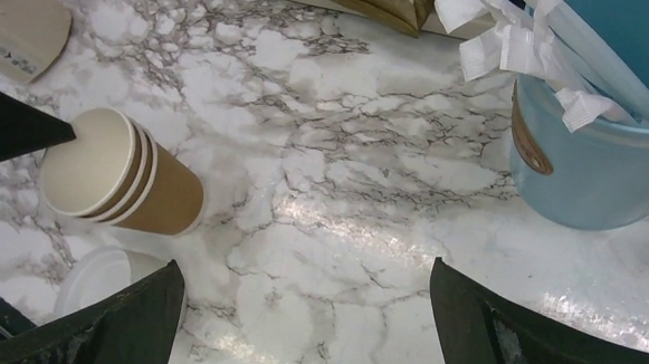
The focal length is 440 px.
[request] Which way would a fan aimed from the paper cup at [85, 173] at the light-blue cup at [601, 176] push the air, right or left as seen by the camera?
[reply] Right.
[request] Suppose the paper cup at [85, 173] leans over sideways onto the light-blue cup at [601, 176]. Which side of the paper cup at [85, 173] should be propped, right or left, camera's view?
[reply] Right.
